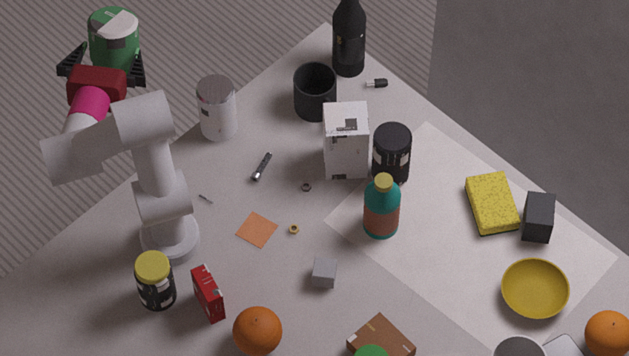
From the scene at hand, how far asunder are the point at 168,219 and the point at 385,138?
38.7 cm

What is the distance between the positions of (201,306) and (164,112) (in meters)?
0.366

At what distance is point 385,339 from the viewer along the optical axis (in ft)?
6.970

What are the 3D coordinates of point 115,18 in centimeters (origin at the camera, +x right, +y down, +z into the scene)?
(-33.8, -27.1, 225.4)

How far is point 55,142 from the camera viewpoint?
205.9 cm

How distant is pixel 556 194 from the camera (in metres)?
2.995

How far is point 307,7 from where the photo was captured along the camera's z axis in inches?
133.07

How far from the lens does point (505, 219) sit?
2.239 m

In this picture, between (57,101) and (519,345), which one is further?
(57,101)

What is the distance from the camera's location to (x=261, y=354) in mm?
2106

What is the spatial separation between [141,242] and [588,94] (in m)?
0.985

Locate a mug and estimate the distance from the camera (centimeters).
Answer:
(314, 90), 241.7 centimeters

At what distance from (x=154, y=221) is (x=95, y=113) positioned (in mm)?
198

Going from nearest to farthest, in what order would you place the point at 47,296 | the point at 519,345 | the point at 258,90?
the point at 519,345 < the point at 47,296 < the point at 258,90

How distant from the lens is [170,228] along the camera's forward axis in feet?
7.091

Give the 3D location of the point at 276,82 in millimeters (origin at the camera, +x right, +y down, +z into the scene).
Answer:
(-70, -175, 2432)

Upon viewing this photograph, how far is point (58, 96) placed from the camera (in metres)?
3.238

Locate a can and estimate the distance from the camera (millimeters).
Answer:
(216, 107), 2269 millimeters

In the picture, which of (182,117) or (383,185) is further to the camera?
(182,117)
